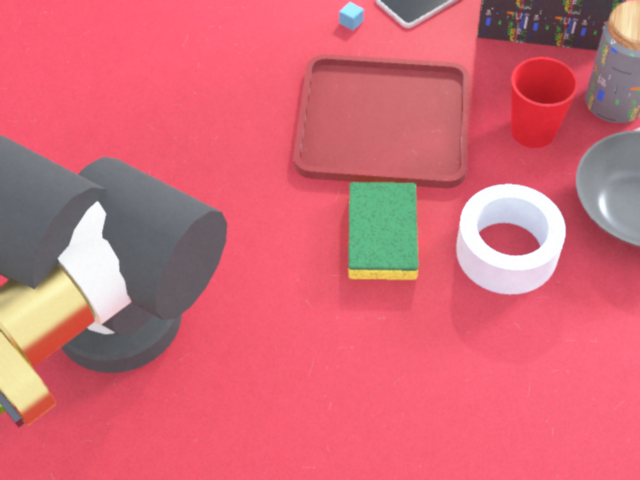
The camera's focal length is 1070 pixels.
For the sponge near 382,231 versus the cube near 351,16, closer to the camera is the sponge.
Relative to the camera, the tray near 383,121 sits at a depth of 1.26 m.
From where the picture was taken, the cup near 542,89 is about 1.23 m away.
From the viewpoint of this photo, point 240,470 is 1.02 m away.
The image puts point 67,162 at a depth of 1.23 m.
